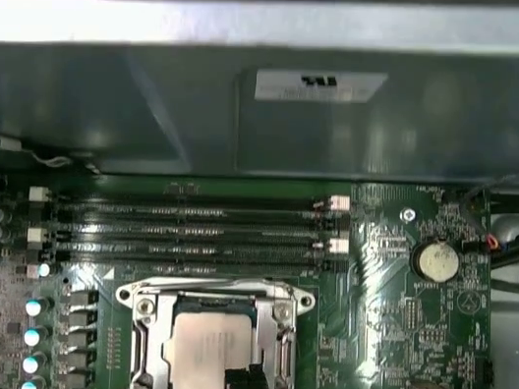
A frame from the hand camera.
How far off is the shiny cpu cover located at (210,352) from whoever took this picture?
approx. 7.6 inches

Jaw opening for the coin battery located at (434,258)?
approx. 1.0 inches

